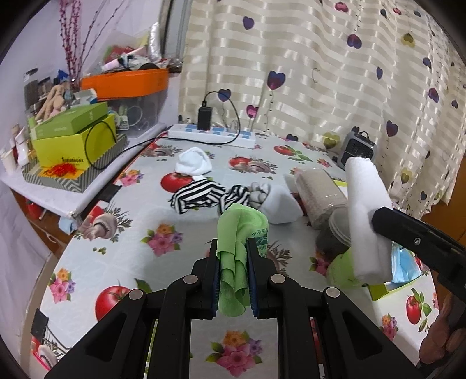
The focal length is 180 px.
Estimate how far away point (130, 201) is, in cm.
27.7
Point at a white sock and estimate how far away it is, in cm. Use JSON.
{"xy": [194, 165], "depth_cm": 33.3}
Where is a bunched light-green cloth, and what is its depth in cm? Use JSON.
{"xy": [240, 223], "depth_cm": 12.4}
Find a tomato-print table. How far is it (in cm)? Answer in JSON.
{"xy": [137, 256], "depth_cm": 20.5}
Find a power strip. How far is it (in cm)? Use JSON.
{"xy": [213, 134], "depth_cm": 47.8}
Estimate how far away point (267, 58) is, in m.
0.418
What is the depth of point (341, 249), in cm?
21.4
